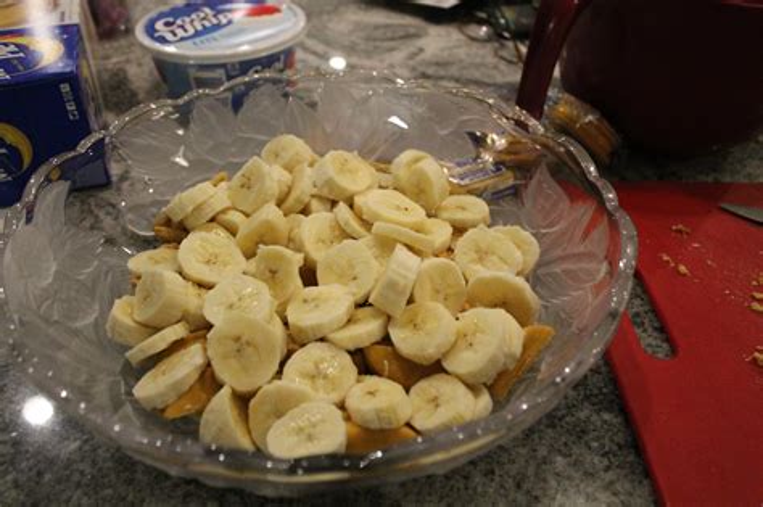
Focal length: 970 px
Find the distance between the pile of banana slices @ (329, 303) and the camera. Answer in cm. Roughly 39.6 centimetres.
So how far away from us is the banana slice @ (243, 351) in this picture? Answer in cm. Close to 37.4 centimetres.
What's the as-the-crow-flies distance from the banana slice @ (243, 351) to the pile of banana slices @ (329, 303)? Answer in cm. That's roughly 4.3 centimetres.
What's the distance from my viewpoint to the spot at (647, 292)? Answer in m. It's 0.463 metres away.
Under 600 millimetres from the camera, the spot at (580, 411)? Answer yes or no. yes
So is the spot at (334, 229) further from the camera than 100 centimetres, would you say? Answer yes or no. no
